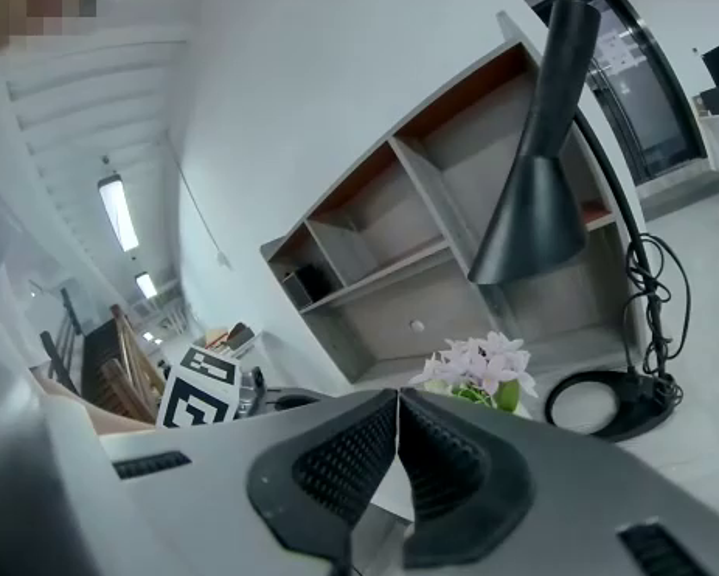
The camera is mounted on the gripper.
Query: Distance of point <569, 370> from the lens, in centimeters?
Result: 33.8 cm
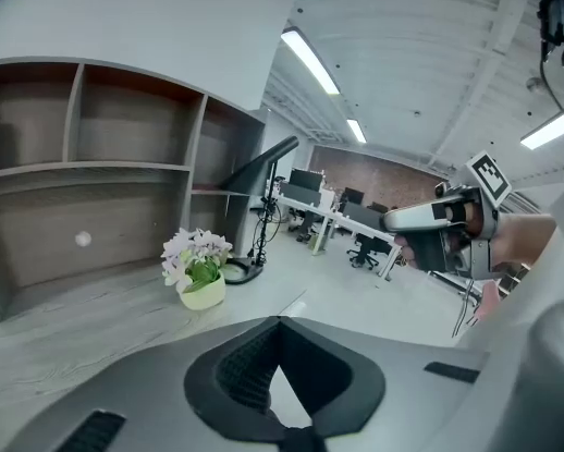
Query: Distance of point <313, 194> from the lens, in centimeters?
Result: 260.6 cm
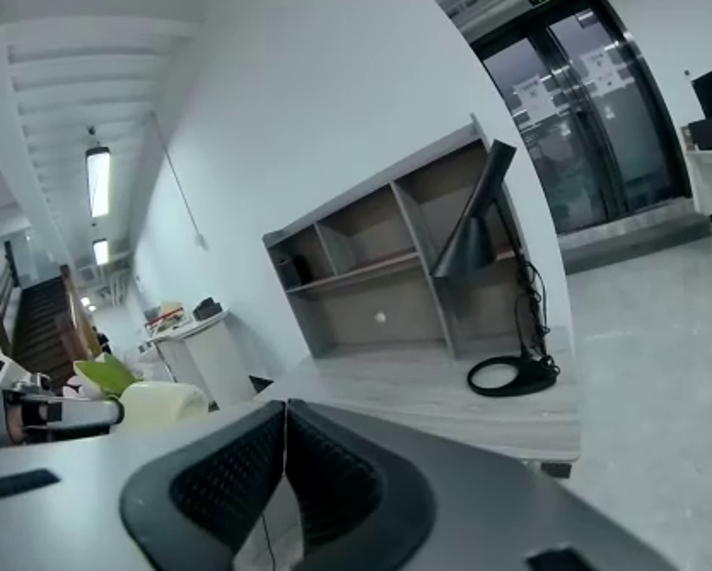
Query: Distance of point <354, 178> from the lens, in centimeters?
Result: 90.2 cm
